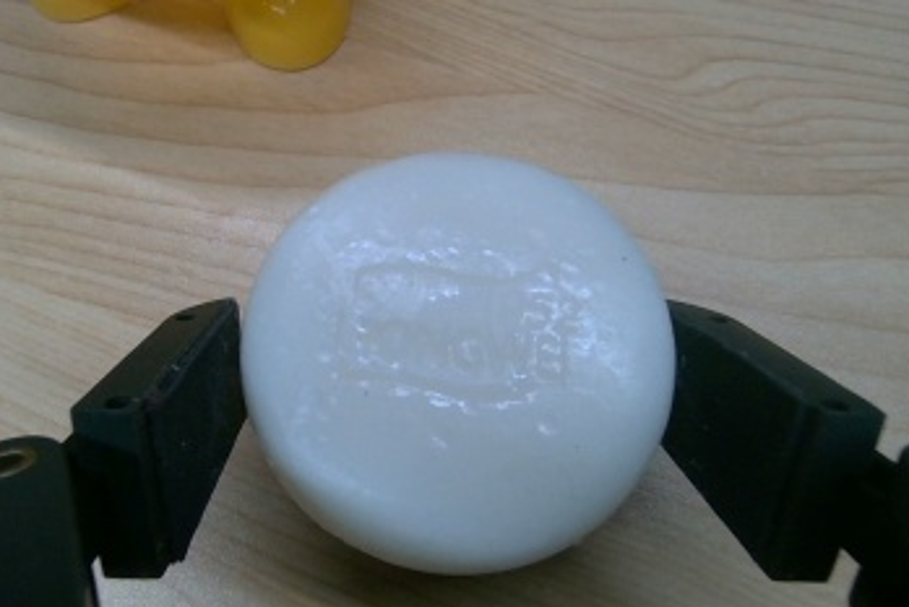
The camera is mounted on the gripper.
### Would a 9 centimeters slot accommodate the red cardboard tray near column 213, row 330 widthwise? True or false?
I'd need a view that shows the red cardboard tray, and this one doesn't.

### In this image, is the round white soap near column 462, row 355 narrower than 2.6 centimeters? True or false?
False

